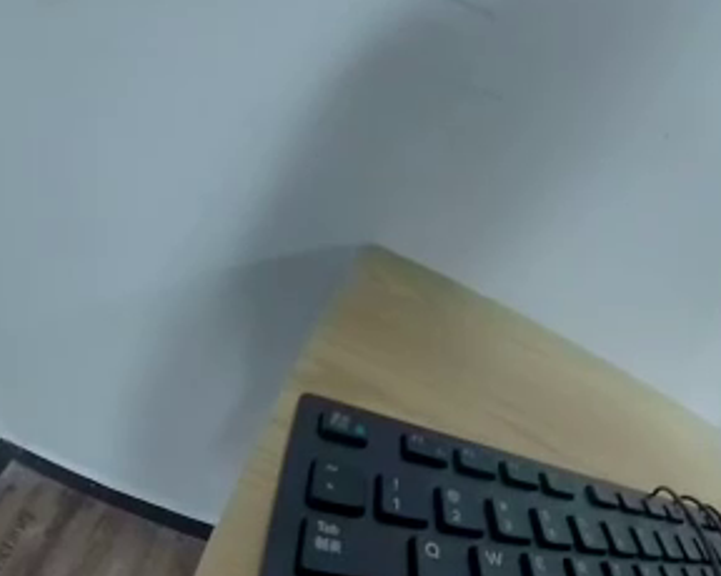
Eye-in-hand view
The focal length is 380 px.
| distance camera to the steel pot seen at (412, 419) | not in the image |
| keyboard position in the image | (489, 557) |
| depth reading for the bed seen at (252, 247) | not visible |
